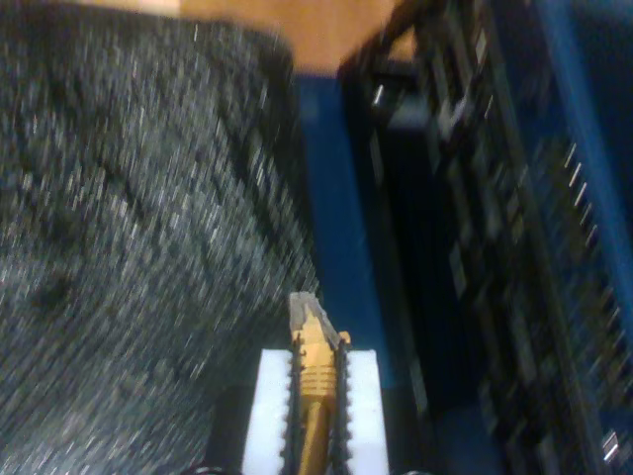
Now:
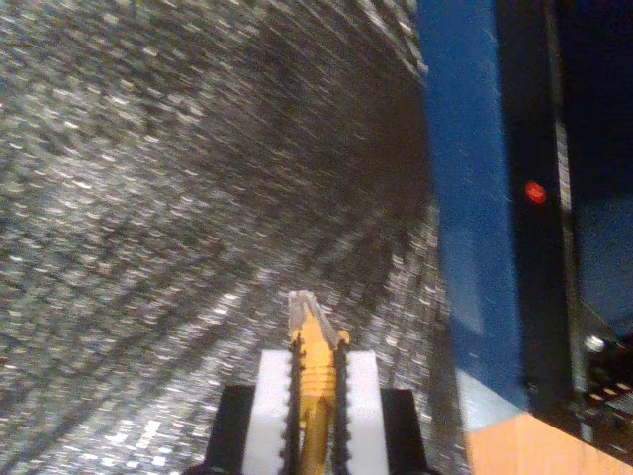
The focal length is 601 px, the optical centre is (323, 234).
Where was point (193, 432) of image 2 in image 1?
out of view
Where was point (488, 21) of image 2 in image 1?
[373, 297]
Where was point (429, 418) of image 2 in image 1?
out of view
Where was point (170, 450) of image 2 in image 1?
out of view
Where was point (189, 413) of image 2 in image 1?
out of view
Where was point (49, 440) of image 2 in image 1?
out of view
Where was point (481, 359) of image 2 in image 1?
out of view
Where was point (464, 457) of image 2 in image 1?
out of view
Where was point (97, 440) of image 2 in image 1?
out of view
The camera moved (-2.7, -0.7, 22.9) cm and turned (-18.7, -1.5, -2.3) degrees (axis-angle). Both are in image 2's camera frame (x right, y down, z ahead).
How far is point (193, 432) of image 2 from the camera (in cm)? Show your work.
Same point in image 1: out of view, so can't triangulate
Depth ≈ 25.0 cm
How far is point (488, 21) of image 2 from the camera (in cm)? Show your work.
Same point in image 1: (373, 297)
Lens distortion: small
Corrected for the turn = (373, 297) rotated by (18.7, 1.5, 2.3) degrees = (392, 101)
Shift in x = 392 - 488 = -96 px
Pixels from centre = 392 - 323 = 69 px
Depth = (focal length * move right - pixels from centre * move ahead) / shift = (601 * (-2.7) - 69 * 22.9) / (-96) = (-1622.7 - 1580.1) / (-96) = -3202.8 / (-96) = 33.4 cm
